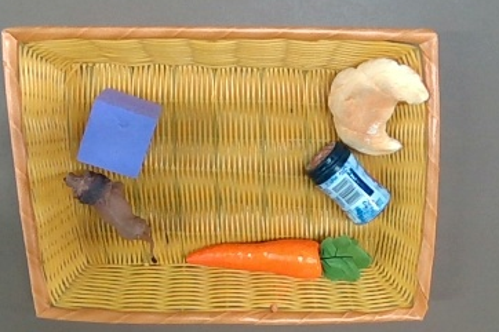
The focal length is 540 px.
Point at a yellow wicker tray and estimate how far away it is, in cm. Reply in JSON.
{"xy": [428, 177], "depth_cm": 50.8}
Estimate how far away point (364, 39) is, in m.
0.48
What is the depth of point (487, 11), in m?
0.54
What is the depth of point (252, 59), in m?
0.52
